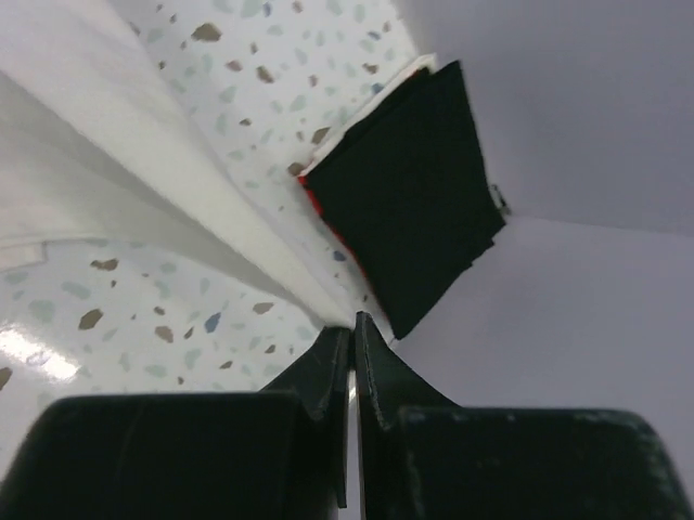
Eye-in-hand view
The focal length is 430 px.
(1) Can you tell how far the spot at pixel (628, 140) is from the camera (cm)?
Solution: around 44 cm
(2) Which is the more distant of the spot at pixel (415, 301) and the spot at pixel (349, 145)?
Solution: the spot at pixel (415, 301)
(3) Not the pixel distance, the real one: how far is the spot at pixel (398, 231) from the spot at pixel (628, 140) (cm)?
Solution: around 26 cm
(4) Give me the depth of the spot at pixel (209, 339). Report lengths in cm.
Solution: around 41 cm
